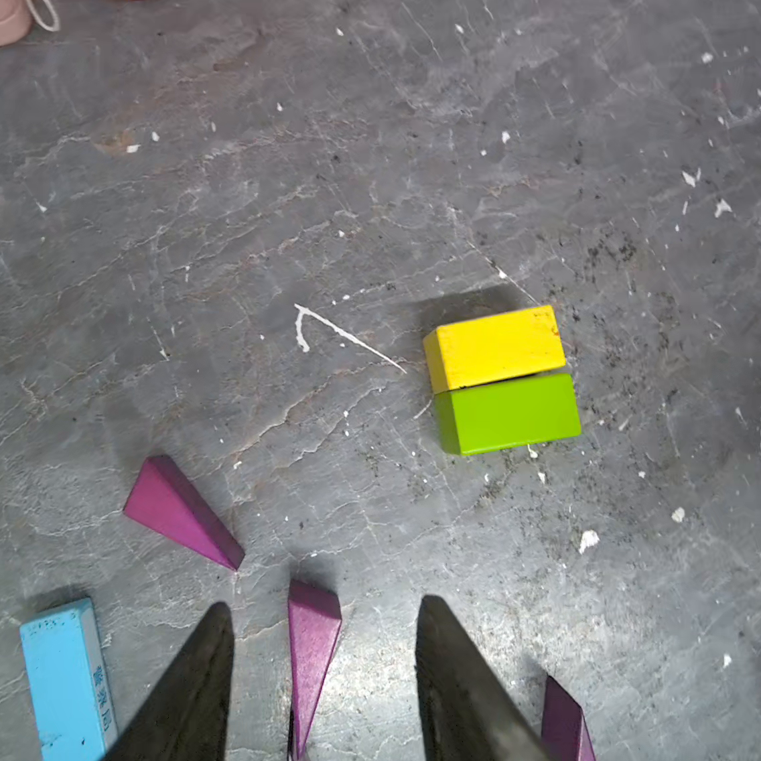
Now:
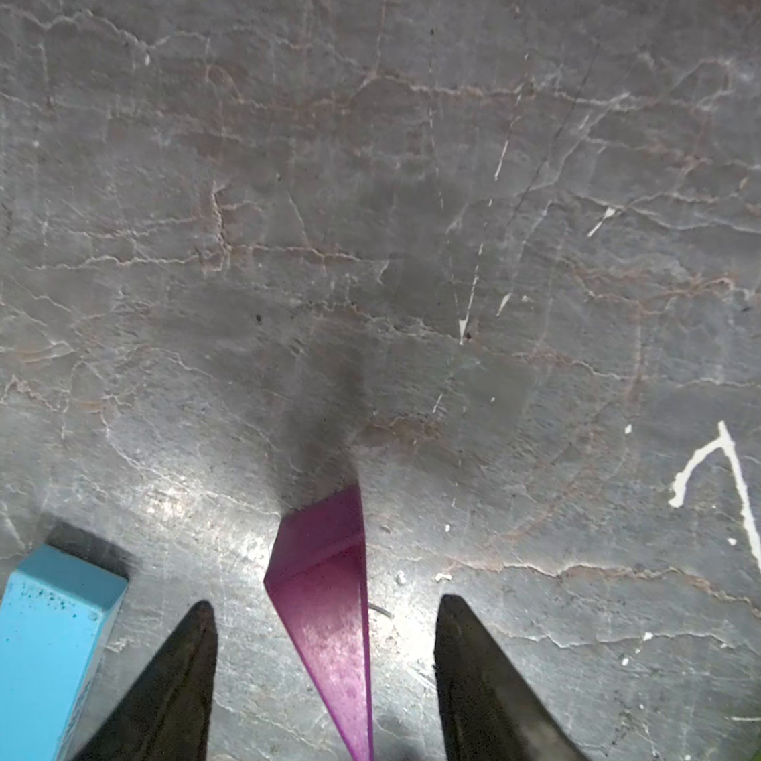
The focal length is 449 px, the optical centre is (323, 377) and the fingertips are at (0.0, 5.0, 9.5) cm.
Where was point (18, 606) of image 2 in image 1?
[32, 643]
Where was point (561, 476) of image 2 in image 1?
[251, 377]
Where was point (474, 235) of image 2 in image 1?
[141, 316]
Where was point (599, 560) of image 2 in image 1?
[296, 398]
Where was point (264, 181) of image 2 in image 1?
[41, 363]
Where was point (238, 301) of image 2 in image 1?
[61, 419]
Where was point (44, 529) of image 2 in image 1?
[32, 607]
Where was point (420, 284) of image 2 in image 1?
[133, 351]
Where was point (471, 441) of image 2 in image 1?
[203, 395]
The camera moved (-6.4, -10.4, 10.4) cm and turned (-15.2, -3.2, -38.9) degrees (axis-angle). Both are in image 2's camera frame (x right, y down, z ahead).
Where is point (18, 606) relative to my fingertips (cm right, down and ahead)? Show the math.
Match in image 1: (32, 643)
Lens distortion: small
Corrected for the turn = (32, 643) rotated by (15.2, 3.2, 38.9) degrees = (24, 300)
Disparity in y = 300 − 606 = -306 px
Pixels from centre = 300 − 377 = -77 px
Depth = (focal length × move down − pixels from centre × move ahead) / disparity = (449 × (-10.4) − (-77) × 10.4) / (-306) = (-4669.6 − (-800.8)) / (-306) = -3868.8 / (-306) = 12.6 cm
Right of the camera ≈ -8.6 cm
Down from the camera ≈ 6.1 cm
From the fingertips = (right, down, depth) − fingertips = (-8.6, 6.1, 12.6) − (0.0, 5.0, 9.5) = (-8.6, 1.1, 3.1) cm
Between the fingers? no
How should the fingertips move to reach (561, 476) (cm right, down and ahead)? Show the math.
Match in image 1: (251, 377)
Lens distortion: small
Corrected for the turn = (251, 377) rotated by (15.2, 3.2, 38.9) degrees = (329, 225)
Disparity in y = 225 − 476 = -251 px
Pixels from centre = 225 − 377 = -152 px
Depth = (focal length × move down − pixels from centre × move ahead) / disparity = (449 × (-10.4) − (-152) × 10.4) / (-251) = (-4669.6 − (-1580.8)) / (-251) = -3088.8 / (-251) = 12.3 cm
Right of the camera = (x − centre x) × depth / focal length = (561 − 323) × 12.3 / 449 = 6.5 cm
Down from the camera = (y − centre y) × depth / focal length = (476 − 377) × 12.3 / 449 = 2.7 cm
From the fingertips = (right, down, depth) − fingertips = (6.5, 2.7, 12.3) − (0.0, 5.0, 9.5) = (6.5, -2.3, 2.8) cm
Between the fingers? no
